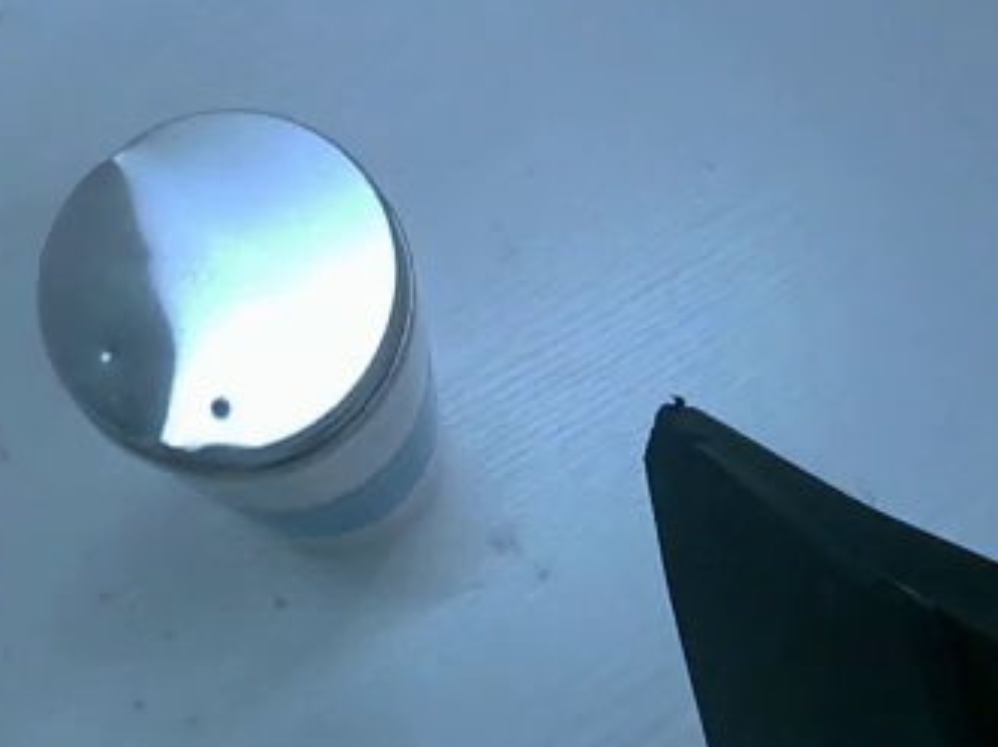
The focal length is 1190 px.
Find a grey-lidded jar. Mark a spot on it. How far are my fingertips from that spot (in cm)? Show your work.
Where the fingertips would meet: at (305, 444), depth: about 14.9 cm
Grey-lidded jar: at (230, 323), depth: about 18.3 cm
Forward = object depth - fingertip depth = 18.3 - 14.9 = 3.4 cm
Right of the fingertips: about -1.3 cm
Down from the fingertips: about -1.4 cm
Straight-line distance = sqrt(forward^2 + right^2 + down^2) = sqrt(3.4^2 + (-1.3)^2 + (-1.4)^2) = 3.9 cm
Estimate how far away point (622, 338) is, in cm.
32.5
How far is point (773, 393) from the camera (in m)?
0.316
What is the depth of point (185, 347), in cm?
18.2
